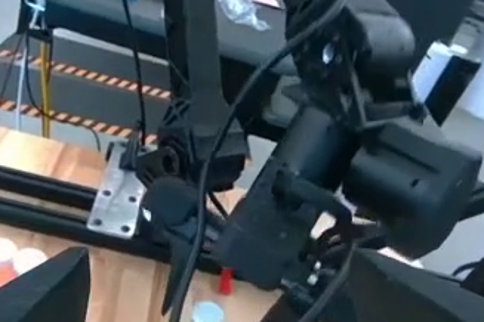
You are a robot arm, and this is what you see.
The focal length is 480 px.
- Vertical direction from the gripper's centerline to the white cap at column 206, row 313 in wrist view: down
- gripper advance to level with the white cap at column 206, row 313: 24.1 centimeters
